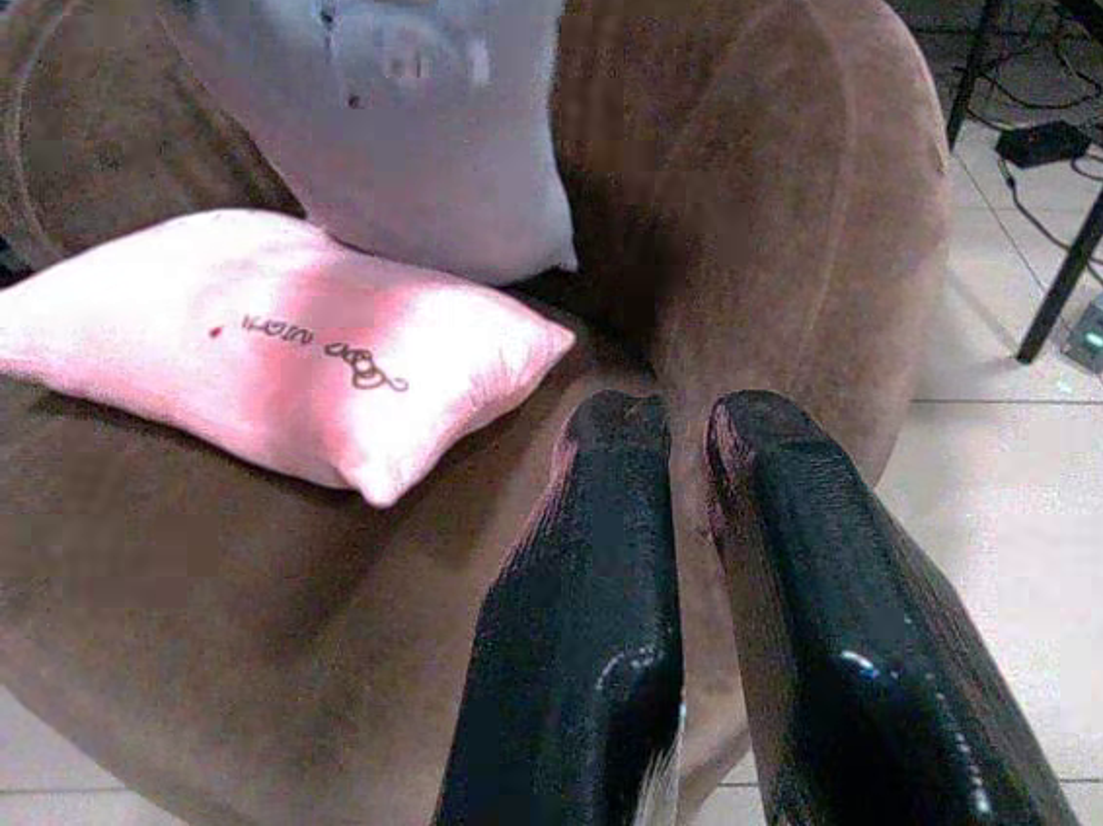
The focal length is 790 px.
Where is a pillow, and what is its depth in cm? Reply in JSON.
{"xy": [332, 363], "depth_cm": 52.7}
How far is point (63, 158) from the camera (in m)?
0.705
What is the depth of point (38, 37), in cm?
69.1
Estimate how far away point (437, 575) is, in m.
0.550
